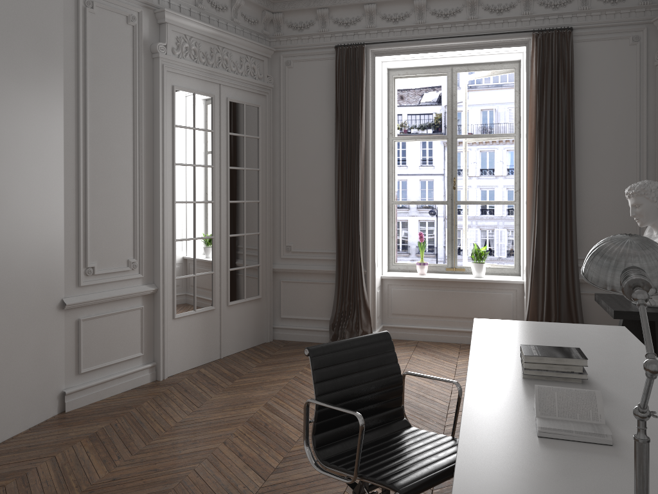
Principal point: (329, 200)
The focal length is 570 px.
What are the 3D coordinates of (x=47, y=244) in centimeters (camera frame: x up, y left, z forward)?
(-31, 196, 396)

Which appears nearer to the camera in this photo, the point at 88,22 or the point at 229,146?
the point at 88,22

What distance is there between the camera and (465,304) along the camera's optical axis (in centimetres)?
600

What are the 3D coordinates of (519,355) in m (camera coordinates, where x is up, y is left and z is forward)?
(-0.78, -0.96, 2.85)

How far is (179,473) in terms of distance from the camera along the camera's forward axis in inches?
125

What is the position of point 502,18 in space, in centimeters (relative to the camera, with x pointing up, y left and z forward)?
(176, -168, 551)

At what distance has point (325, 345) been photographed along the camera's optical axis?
2.40 meters

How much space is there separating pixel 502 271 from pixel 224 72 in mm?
3595

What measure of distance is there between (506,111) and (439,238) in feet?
7.44

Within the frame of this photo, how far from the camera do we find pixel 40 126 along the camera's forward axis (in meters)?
3.90

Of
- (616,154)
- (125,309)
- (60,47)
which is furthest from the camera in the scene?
(616,154)

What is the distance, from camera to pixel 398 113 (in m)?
9.30

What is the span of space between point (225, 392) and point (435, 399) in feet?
5.37

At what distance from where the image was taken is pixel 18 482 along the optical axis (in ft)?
10.1

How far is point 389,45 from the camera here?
5.80 metres

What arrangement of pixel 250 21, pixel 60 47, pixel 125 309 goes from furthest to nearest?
pixel 250 21, pixel 125 309, pixel 60 47

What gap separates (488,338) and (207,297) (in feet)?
9.64

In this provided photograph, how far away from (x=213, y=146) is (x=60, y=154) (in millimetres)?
1532

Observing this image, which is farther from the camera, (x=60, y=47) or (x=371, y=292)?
(x=371, y=292)

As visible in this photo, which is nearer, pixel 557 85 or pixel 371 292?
pixel 557 85

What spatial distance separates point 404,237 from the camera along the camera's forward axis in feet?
30.5

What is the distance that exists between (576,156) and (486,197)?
366 centimetres

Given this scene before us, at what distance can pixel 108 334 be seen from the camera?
443 centimetres
